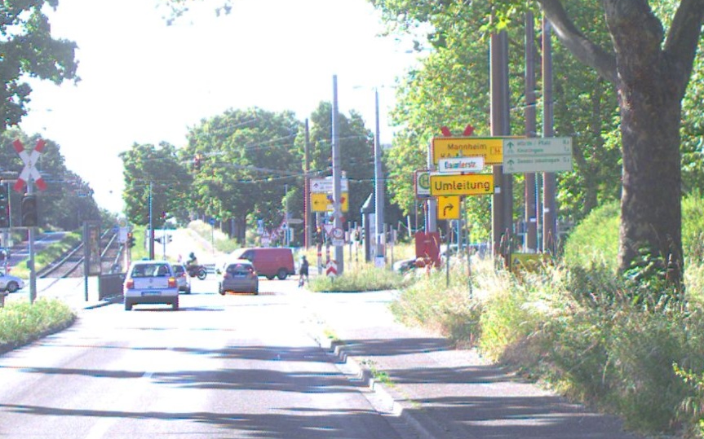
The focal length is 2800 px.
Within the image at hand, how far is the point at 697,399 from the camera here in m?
20.4

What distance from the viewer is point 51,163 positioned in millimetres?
66161

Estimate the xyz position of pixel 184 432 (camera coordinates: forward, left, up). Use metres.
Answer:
(23.69, 1.42, -1.80)

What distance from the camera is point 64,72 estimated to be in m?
52.1

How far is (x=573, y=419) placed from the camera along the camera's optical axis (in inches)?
925

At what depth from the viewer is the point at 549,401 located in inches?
1029

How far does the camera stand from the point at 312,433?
77.3 ft

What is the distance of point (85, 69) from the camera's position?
2104 inches

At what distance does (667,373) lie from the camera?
2221cm

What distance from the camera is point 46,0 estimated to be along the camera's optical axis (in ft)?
170
